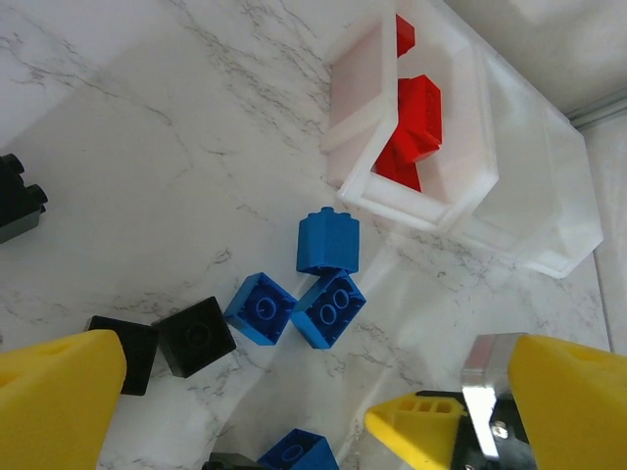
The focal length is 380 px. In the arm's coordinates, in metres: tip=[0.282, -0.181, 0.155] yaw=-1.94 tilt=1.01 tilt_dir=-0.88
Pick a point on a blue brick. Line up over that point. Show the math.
Blue brick: pixel (327, 234)
Spot straight below the gripper: (164, 353)
Gap right in the picture ≈ 0.094 m
Gap up in the picture ≈ 0.078 m
Picture right, in the arm's axes = (cos(yaw), sin(yaw)) = (cos(-1.94), sin(-1.94)) = (-0.361, -0.933)
Picture up, in the arm's axes = (-sin(yaw), cos(yaw)) = (0.933, -0.361)
Move = gap right * picture right + gap up * picture up = 0.094 * (-0.361, -0.933) + 0.078 * (0.933, -0.361) = (0.039, -0.116) m
Goal = tip + move = (0.282, -0.181) + (0.039, -0.116) = (0.321, -0.297) m
Length of the move = sqrt(0.039^2 + (-0.116)^2) = 0.122 m
Already lined up (within 0.02 m)? 0.122 >= 0.02, so no
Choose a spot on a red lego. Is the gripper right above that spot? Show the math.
Red lego: pixel (406, 34)
Spot straight below the gripper: (164, 353)
Gap right in the picture ≈ 0.145 m
Gap up in the picture ≈ 0.250 m
Picture right, in the arm's axes = (cos(yaw), sin(yaw)) = (cos(-1.94), sin(-1.94)) = (-0.361, -0.933)
Picture up, in the arm's axes = (-sin(yaw), cos(yaw)) = (0.933, -0.361)
Move = gap right * picture right + gap up * picture up = 0.145 * (-0.361, -0.933) + 0.250 * (0.933, -0.361) = (0.181, -0.226) m
Goal = tip + move = (0.282, -0.181) + (0.181, -0.226) = (0.463, -0.407) m
Length of the move = sqrt(0.181^2 + (-0.226)^2) = 0.290 m
Lined up (within 0.02 m)? 0.290 >= 0.02, so no
